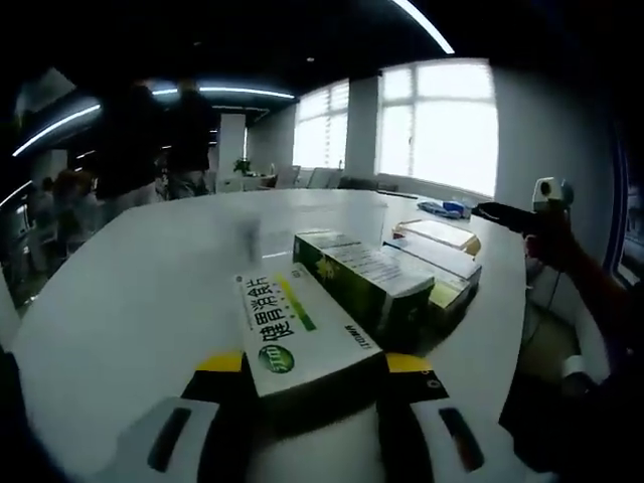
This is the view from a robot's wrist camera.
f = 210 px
Prompt: What distance is the spot at <411, 95> from the camera at? Answer in a sentence.
Response: Relative to the camera, the spot at <411, 95> sits at a depth of 215 centimeters.

Prompt: What distance is the spot at <301, 217> from the camera at? Answer in a sentence.
Response: Relative to the camera, the spot at <301, 217> sits at a depth of 23 centimeters.

Prompt: What distance is the spot at <360, 183> from the camera at? Answer in a sentence.
Response: Relative to the camera, the spot at <360, 183> sits at a depth of 308 centimeters.

Prompt: What distance is the spot at <411, 191> from the camera at? Answer in a sentence.
Response: Relative to the camera, the spot at <411, 191> sits at a depth of 261 centimeters.

Prompt: What distance is the spot at <292, 287> from the camera at? Answer in a sentence.
Response: Relative to the camera, the spot at <292, 287> sits at a depth of 15 centimeters.

